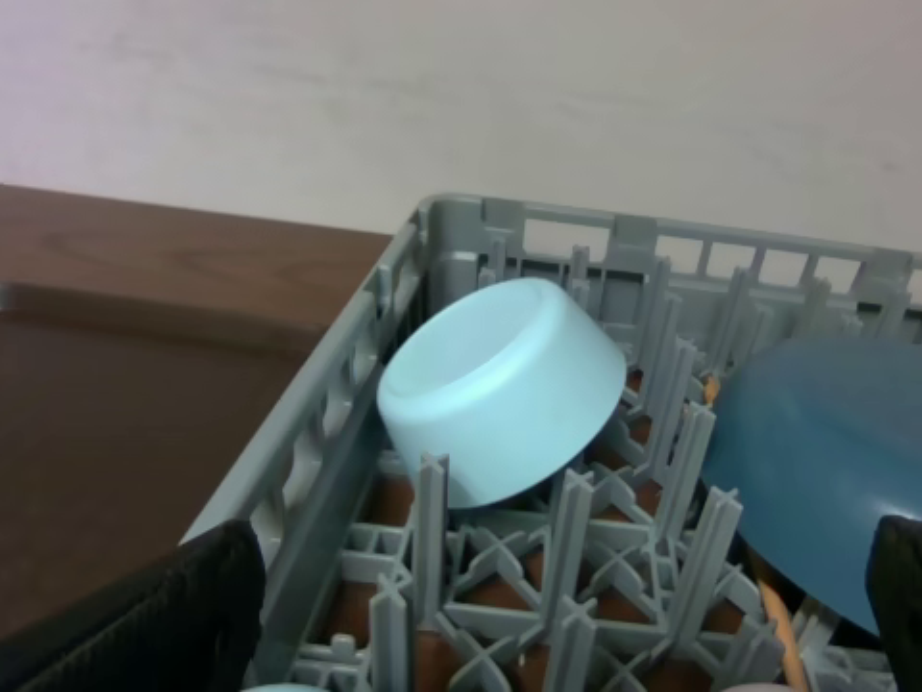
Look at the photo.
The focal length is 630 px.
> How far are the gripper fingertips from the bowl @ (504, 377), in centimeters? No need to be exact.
15 cm.
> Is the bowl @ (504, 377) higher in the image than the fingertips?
Yes.
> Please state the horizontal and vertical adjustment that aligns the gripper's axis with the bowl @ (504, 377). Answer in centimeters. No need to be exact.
Left 2 cm, then down 4 cm.
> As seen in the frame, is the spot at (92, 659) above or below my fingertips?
Below.
